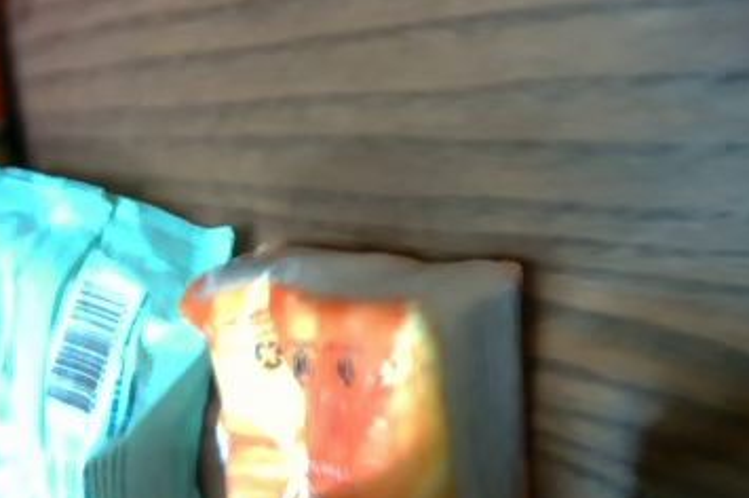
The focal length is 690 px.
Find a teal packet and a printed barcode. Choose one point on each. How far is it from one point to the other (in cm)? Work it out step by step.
Teal packet: pixel (64, 264), depth ≈ 13.3 cm
Printed barcode: pixel (102, 309), depth ≈ 12.8 cm
Difference across the image ≈ 1.3 cm
Depth difference = 13.3 - 12.8 = 0.5 cm
Straight-line distance = sqrt(difference across the image^2 + depth difference^2) = sqrt(1.3^2 + 0.5^2) = 1.4 cm
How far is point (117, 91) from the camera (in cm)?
14.0
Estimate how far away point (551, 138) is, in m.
0.094
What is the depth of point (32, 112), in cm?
15.9
